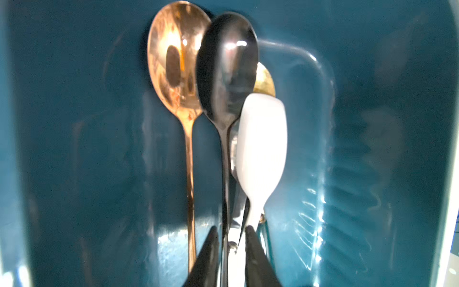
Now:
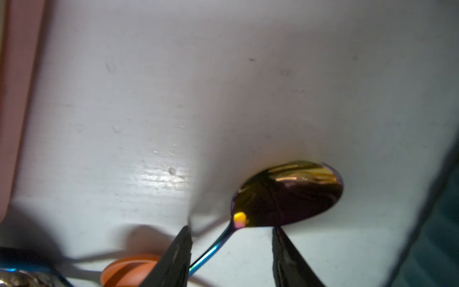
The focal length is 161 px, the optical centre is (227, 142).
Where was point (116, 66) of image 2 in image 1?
out of view
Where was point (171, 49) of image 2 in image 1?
out of view
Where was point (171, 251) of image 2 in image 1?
on the gripper
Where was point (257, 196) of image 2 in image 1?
moved
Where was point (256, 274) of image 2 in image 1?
out of view
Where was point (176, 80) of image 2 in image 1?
out of view
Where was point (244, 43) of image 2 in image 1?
out of view
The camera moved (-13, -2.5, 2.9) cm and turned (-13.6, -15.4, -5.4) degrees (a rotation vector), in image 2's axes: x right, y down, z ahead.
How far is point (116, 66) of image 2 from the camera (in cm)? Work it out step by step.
In image 1: out of view, so can't triangulate
Depth ≈ 6.3 cm
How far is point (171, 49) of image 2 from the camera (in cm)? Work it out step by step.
In image 1: out of view, so can't triangulate
Depth ≈ 6.2 cm
